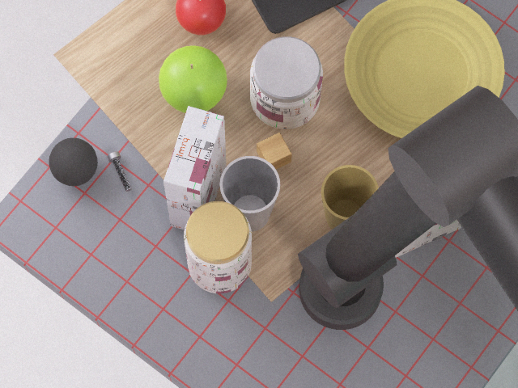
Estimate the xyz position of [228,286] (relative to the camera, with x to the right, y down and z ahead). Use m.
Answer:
(-0.035, 0.106, 1.802)

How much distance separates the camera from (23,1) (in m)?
2.776

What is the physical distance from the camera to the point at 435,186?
3.687 feet

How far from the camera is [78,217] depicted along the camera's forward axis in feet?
6.106

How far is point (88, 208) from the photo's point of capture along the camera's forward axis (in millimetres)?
1864

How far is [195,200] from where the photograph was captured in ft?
5.662

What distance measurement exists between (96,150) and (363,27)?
35.3cm

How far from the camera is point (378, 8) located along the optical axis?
1916mm

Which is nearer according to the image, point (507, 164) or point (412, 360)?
point (507, 164)

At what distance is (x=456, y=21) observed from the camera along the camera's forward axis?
192.3 centimetres

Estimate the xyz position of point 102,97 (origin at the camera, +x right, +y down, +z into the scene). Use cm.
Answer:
(-18.9, -11.6, 190.6)

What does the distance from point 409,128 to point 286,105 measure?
0.529 ft

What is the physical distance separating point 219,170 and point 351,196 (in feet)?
0.522

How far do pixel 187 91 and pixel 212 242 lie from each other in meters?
0.218

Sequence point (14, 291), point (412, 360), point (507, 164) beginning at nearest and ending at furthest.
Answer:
point (507, 164), point (412, 360), point (14, 291)

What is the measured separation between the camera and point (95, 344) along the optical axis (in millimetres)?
2591

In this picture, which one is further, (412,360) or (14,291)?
(14,291)
